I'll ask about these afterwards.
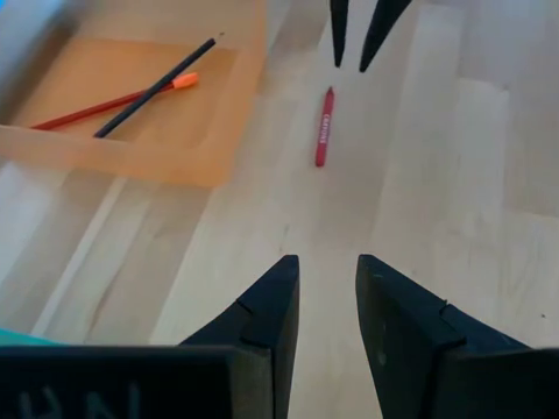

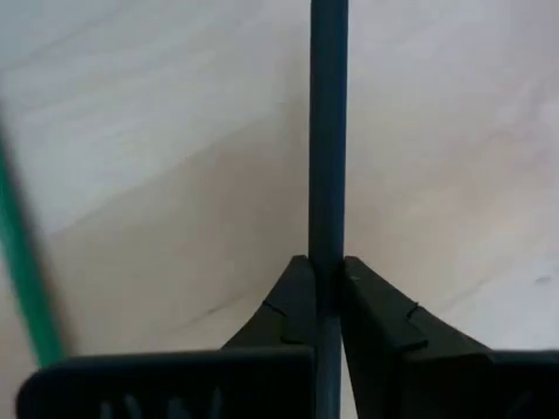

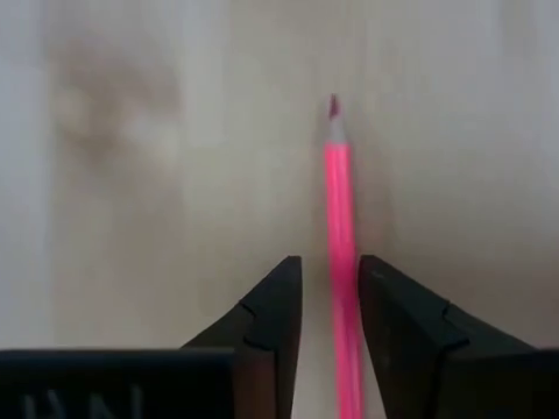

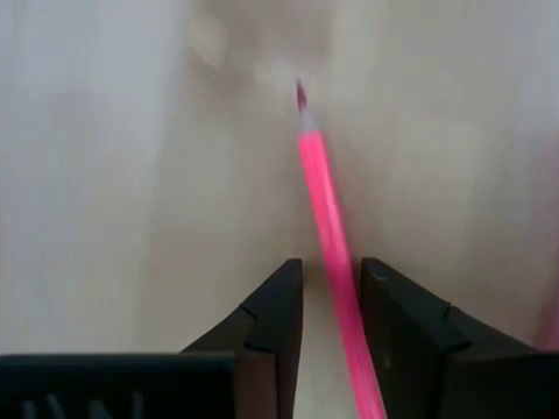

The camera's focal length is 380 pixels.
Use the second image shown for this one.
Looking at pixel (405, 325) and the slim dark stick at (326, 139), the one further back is the slim dark stick at (326, 139).
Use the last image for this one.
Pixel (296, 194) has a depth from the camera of 4 inches.
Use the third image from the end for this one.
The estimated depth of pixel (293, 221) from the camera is 5 inches.
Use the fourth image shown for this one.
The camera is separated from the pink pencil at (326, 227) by 4 inches.
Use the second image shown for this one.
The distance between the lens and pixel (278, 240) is 5 inches.
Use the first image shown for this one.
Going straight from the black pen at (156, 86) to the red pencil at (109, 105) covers 2 inches.
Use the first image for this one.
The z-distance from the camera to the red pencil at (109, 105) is 15 inches.
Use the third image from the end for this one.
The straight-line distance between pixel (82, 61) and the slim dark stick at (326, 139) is 3 inches.
